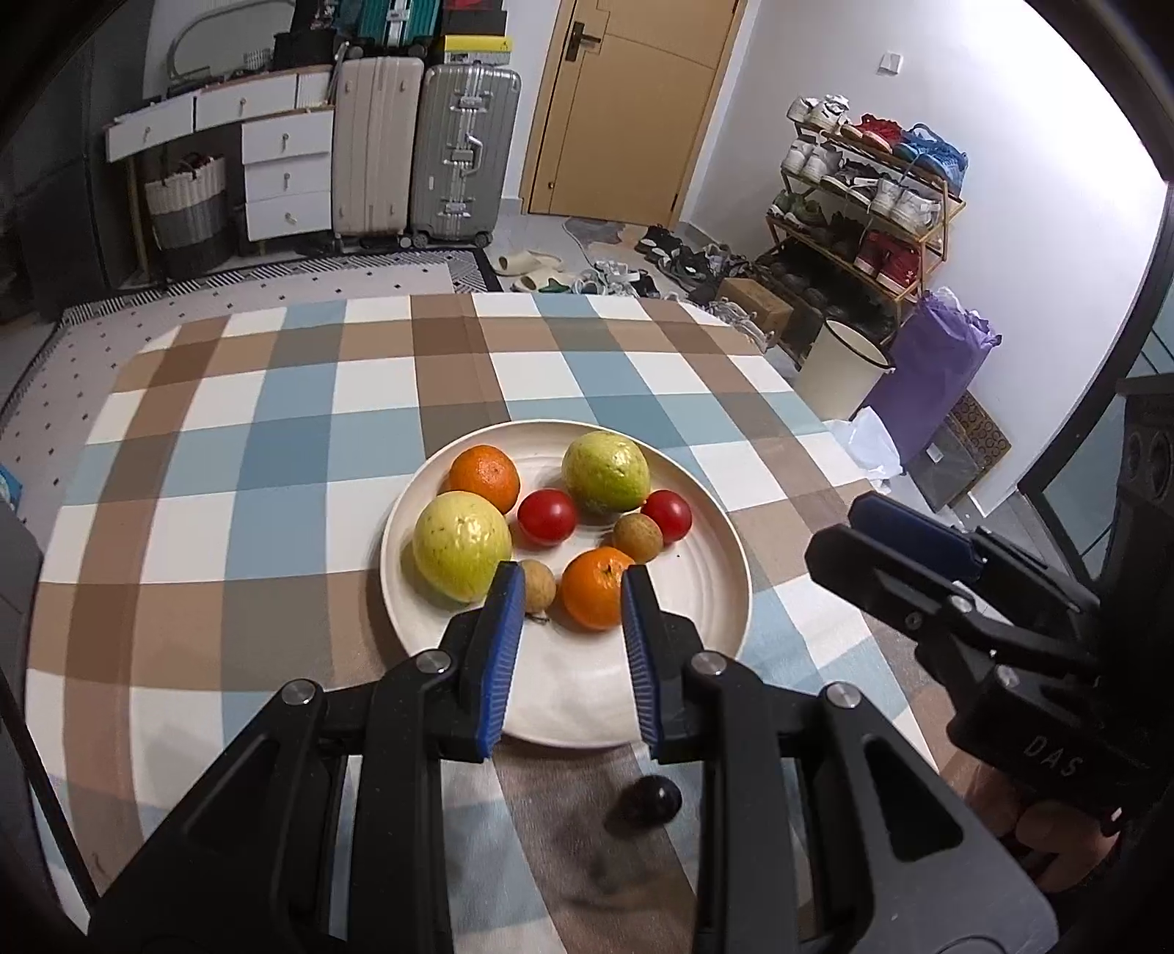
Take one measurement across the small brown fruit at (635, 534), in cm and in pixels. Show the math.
Actual span: about 2.8 cm
Edge pixels: (617, 522), (659, 551)
Apparent span = sqrt((659 - 617)^2 + (551 - 522)^2) = 51 px
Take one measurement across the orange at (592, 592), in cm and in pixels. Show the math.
Actual span: about 4.0 cm
Edge pixels: (585, 626), (602, 546)
Apparent span = sqrt((602 - 585)^2 + (626 - 546)^2) = 82 px
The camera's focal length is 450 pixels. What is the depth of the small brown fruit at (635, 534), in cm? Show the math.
Distance from the camera = focal length * actual span / apparent span = 450 * 2.8 / 51 = 24.7 cm
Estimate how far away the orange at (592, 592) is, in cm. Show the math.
Distance from the camera = focal length * actual span / apparent span = 450 * 4.0 / 82 = 22.0 cm
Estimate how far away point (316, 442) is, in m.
0.267
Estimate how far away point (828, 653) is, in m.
0.237
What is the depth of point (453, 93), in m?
1.103
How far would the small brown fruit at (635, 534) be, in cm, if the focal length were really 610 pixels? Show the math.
Distance from the camera = focal length * actual span / apparent span = 610 * 2.8 / 51 = 33.5 cm
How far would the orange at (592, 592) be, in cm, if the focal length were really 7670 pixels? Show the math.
Distance from the camera = focal length * actual span / apparent span = 7670 * 4.0 / 82 = 374.1 cm
